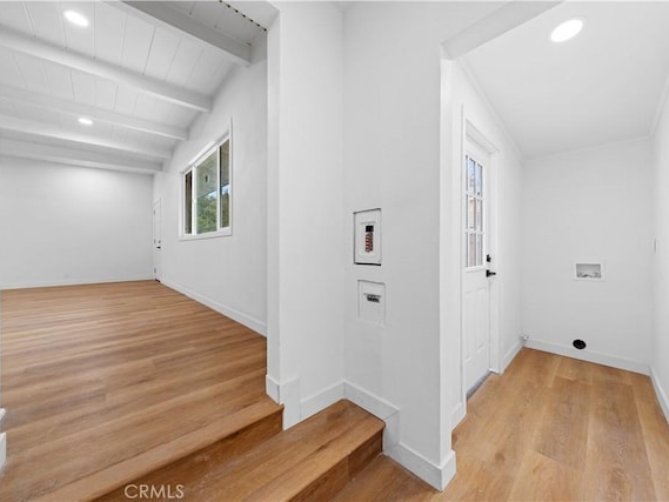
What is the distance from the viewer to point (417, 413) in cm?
139

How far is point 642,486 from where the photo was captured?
1.36 m

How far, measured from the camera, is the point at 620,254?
2.72 m

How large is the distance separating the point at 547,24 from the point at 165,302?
4983 millimetres

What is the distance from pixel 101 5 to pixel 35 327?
10.1 ft

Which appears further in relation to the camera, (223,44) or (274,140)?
(223,44)

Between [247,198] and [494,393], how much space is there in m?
2.86

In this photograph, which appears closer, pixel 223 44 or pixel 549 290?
pixel 223 44

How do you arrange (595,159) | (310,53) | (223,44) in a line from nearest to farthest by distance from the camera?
(310,53)
(223,44)
(595,159)

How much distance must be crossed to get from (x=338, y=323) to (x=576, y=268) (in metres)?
2.96

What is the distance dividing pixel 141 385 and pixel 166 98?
3.15 meters

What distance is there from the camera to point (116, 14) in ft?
7.27

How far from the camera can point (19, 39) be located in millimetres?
2343

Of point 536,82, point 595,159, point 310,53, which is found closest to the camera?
point 310,53

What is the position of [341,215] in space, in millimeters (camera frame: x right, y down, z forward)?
(47, -234, 1770)

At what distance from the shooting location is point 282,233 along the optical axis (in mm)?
1490

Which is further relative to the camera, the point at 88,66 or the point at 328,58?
the point at 88,66

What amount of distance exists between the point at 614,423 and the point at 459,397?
1.10 meters

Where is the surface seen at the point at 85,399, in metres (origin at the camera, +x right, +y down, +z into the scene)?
(-1.40, 0.84, 1.50)

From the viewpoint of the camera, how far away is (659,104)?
2.08 metres

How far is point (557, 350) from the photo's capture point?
3021mm

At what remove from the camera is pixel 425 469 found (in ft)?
4.41

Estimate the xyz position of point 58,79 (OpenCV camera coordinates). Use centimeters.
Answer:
(-316, -196, 305)
